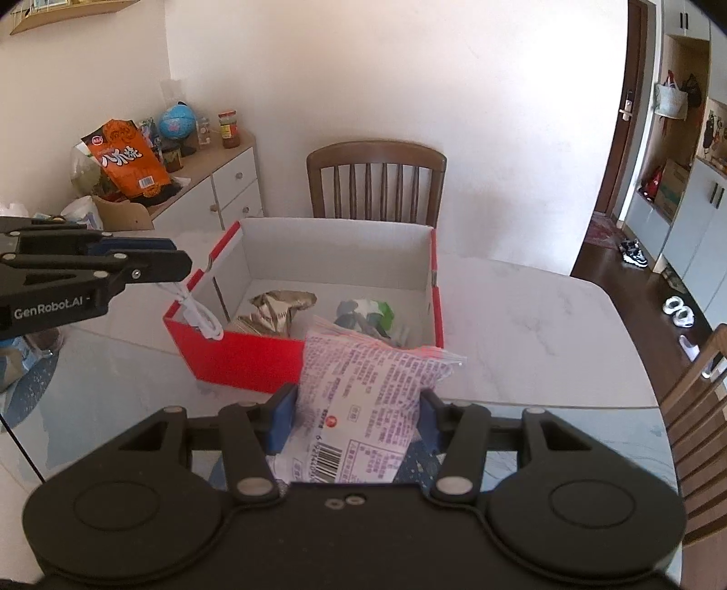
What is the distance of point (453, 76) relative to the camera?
32.51 inches

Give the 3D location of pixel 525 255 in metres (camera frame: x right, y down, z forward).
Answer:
(0.664, -0.214, 1.201)

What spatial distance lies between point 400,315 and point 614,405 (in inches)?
12.68

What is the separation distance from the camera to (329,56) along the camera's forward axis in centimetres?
84.9

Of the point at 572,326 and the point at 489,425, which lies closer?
the point at 489,425

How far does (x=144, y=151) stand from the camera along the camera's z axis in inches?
22.90

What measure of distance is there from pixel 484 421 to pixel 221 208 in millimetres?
1062

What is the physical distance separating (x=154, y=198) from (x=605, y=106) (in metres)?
1.372

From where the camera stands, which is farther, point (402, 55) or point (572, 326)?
point (402, 55)

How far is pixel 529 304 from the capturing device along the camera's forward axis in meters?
0.469

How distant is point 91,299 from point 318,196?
102.5 cm

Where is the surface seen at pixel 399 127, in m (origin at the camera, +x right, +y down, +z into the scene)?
(0.141, -0.596, 0.983)

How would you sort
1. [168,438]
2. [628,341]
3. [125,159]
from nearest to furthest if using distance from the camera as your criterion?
[168,438] < [628,341] < [125,159]

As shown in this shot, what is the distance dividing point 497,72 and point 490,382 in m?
0.951

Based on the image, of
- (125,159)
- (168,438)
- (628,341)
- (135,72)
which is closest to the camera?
(168,438)

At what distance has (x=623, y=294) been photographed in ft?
5.342

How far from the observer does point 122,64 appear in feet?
2.245

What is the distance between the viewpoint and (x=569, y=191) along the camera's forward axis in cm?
97.9

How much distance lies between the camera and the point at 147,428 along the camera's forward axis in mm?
73

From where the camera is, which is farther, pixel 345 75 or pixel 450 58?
pixel 345 75

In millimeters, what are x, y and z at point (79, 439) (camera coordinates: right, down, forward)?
(-353, 165, 301)

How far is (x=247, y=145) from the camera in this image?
1.066 metres

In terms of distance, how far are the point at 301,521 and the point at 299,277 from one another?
47.0 centimetres
